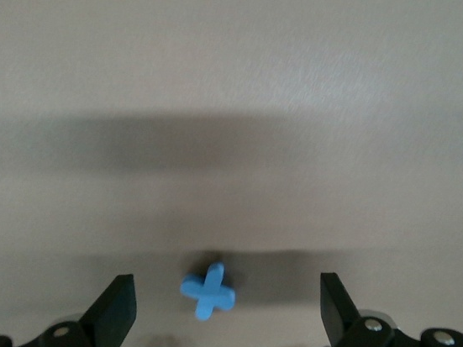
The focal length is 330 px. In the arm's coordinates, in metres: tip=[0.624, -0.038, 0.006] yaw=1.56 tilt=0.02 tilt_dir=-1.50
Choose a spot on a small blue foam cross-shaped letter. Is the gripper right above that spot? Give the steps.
Small blue foam cross-shaped letter: at (207, 290)
Where the gripper would land: (229, 270)
Gap right in the picture ≈ -0.011 m
Gap up in the picture ≈ -0.007 m
Picture right, in the arm's axes = (cos(yaw), sin(yaw)) = (cos(1.56), sin(1.56)) = (0.011, 1.000)
Picture up, in the arm's axes = (-sin(yaw), cos(yaw)) = (-1.000, 0.011)
Move = gap right · picture right + gap up · picture up = -0.011 · (0.011, 1.000) + (-0.007) · (-1.000, 0.011) = (0.007, -0.011) m
New position = tip + move = (0.624, -0.038) + (0.007, -0.011) = (0.631, -0.049) m
Length of the move = √(0.007² + (-0.011)²) = 0.013 m
Lined up (within 0.02 m)? 0.013 < 0.02, so yes
